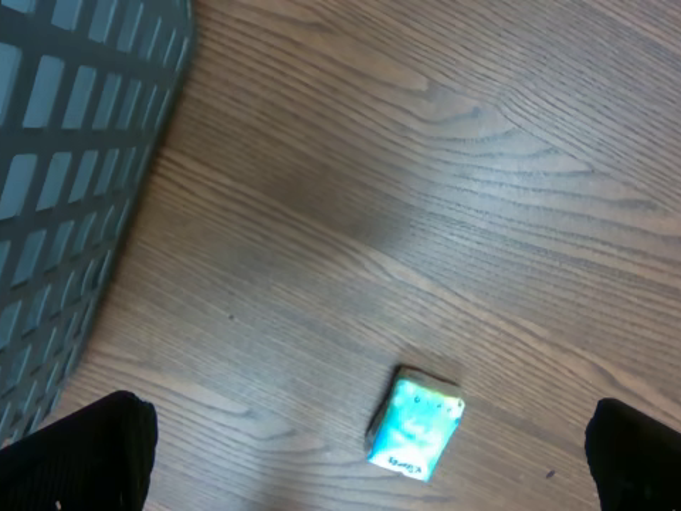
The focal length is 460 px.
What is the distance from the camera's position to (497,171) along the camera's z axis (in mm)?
319

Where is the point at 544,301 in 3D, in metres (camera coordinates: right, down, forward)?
(0.153, 0.035, 0.338)

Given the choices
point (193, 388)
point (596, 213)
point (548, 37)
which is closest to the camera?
point (548, 37)

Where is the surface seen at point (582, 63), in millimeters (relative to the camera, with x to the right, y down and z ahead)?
(162, -129, 299)

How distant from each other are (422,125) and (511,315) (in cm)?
15.6

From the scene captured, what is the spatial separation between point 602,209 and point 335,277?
199mm

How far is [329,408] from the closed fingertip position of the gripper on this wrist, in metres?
0.29

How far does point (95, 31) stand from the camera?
18.0 cm

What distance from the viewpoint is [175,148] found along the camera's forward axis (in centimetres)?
33.0

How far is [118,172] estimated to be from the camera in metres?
0.26

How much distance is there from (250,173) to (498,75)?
0.18 metres

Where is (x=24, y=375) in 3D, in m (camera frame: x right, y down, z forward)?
(-0.171, 0.065, 0.257)

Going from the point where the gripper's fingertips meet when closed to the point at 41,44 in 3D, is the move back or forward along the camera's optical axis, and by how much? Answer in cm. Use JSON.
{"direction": "forward", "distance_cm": 6.0}

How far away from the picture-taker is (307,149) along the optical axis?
325 millimetres

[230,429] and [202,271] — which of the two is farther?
[230,429]

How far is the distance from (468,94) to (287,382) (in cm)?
25.3

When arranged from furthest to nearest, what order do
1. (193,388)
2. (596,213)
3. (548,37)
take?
(193,388)
(596,213)
(548,37)

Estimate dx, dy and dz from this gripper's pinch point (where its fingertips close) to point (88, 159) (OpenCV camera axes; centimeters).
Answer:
(-12.0, -7.8, 12.2)

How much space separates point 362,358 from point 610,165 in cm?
22.9

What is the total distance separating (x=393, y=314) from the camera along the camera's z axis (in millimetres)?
347

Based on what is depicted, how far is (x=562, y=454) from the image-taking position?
36.5 centimetres

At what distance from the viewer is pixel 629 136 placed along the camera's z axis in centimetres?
30.7

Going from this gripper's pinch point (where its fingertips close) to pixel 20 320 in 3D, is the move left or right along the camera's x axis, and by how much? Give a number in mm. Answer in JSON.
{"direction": "left", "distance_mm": 154}

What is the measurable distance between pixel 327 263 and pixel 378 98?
0.399 feet

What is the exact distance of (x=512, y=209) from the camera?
32.4cm

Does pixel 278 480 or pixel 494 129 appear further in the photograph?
pixel 278 480
